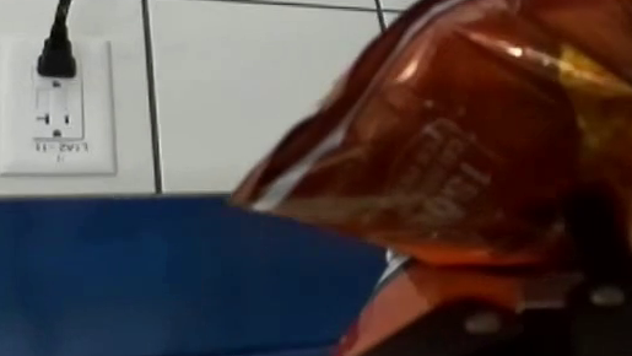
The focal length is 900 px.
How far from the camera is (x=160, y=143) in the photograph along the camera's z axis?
688mm

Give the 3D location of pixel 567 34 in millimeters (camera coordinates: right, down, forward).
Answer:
(38, -22, 131)

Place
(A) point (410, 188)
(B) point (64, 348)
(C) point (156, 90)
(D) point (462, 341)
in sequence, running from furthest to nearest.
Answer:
1. (C) point (156, 90)
2. (B) point (64, 348)
3. (A) point (410, 188)
4. (D) point (462, 341)

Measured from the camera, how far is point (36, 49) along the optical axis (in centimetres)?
70.2

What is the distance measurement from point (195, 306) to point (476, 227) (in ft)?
0.442

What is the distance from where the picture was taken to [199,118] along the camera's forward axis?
707 millimetres

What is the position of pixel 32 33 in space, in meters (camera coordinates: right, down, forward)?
(-0.209, -0.109, 0.708)

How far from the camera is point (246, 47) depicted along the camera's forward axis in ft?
2.475

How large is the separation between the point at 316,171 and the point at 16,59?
1.964 ft

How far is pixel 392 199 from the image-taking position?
0.142m

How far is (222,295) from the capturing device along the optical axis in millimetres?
266

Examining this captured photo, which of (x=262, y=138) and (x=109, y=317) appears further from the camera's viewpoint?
(x=262, y=138)

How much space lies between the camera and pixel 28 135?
663 mm

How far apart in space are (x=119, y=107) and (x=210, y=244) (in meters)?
0.442

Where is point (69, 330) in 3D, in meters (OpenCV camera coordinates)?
(-0.064, 0.040, 0.251)

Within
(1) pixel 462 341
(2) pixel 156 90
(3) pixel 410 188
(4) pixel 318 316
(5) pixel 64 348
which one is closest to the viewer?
(1) pixel 462 341

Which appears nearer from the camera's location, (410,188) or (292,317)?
(410,188)

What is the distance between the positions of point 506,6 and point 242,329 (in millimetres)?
154

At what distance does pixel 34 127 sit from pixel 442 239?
0.567 metres

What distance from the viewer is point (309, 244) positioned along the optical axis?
0.921ft

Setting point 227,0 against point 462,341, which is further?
point 227,0

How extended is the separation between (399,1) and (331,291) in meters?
0.590

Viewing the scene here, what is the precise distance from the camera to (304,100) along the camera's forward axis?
0.742 m
